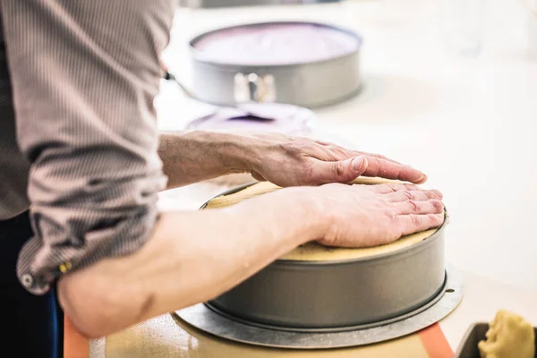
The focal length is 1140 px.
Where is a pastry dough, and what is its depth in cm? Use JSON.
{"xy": [316, 247], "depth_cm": 115.7}
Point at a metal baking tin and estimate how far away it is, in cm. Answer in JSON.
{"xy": [325, 340], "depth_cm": 113.7}
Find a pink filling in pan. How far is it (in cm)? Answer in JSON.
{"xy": [276, 45], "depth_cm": 190.5}
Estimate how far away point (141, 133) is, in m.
0.967
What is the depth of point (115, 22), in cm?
94.9
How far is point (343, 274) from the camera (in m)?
1.128
